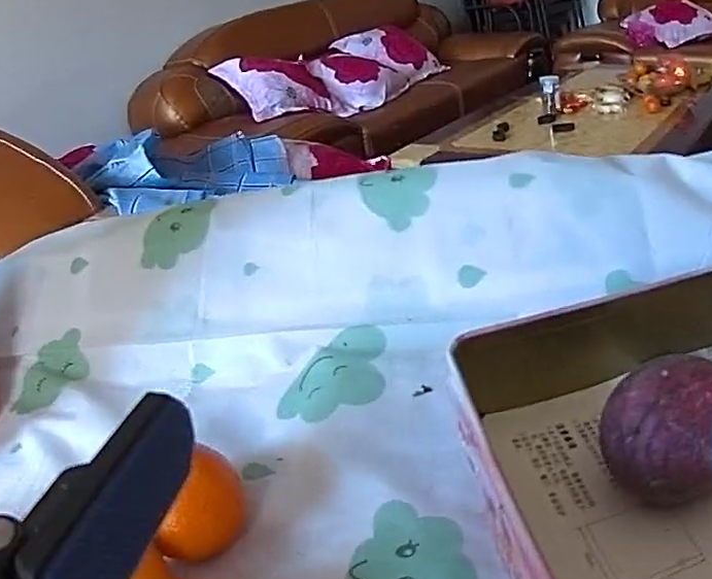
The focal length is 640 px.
Comparing point (448, 488) with point (698, 91), the object at greater depth is point (698, 91).
Measured point to point, point (353, 222) and point (446, 254) are 5.4 cm apart.
Point (446, 254) sits 32.2 cm from the camera.
In camera coordinates, point (285, 86) has a depth of 233.2 cm.
Measured from the camera, point (614, 21) is 334.2 cm away.
The camera is separated from point (454, 252) by 32.1 cm.
The 3D distance between point (285, 86) and point (698, 91) comes to 151.4 cm.
Relative to the camera, point (353, 222) sits at a depth of 33.9 cm.
